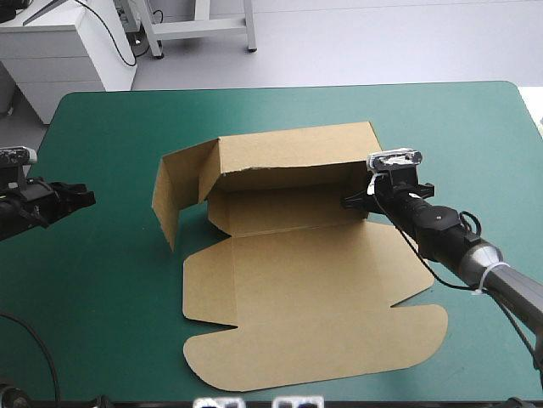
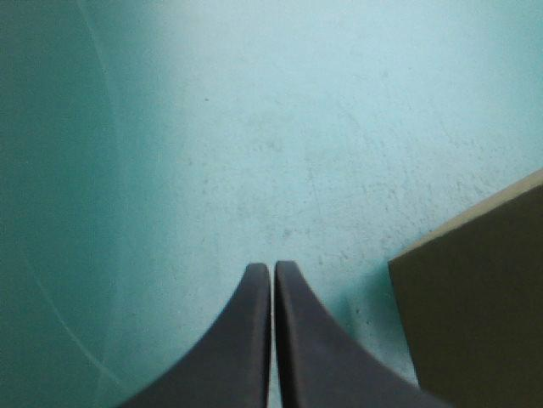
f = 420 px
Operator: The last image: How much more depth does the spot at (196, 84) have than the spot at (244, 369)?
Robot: about 329 millimetres
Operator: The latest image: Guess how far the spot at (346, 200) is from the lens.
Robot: about 375 millimetres
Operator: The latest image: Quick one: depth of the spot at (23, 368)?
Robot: about 254 millimetres
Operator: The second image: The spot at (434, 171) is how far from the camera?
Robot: about 417 millimetres
